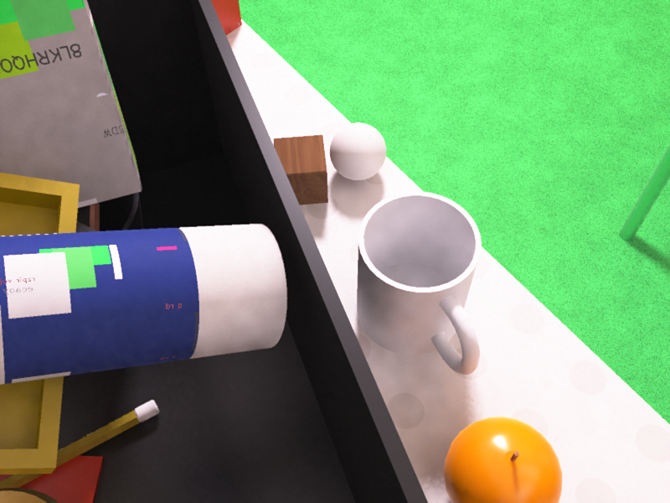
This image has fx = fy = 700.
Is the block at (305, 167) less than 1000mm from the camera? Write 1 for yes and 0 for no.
1

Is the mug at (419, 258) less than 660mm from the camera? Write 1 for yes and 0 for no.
1

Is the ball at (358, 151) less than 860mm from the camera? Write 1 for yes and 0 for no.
1

